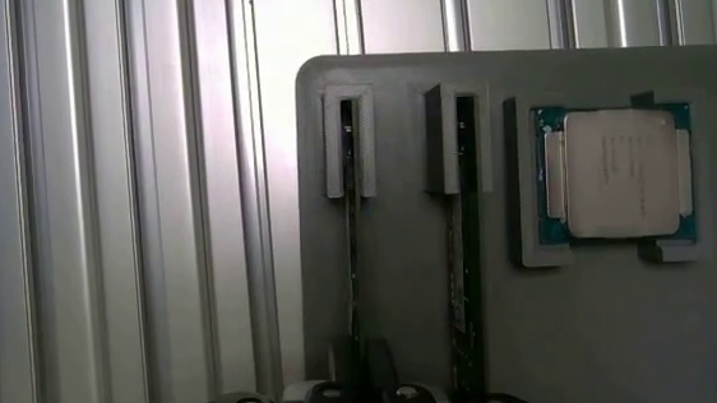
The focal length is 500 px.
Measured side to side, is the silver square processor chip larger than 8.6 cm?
No
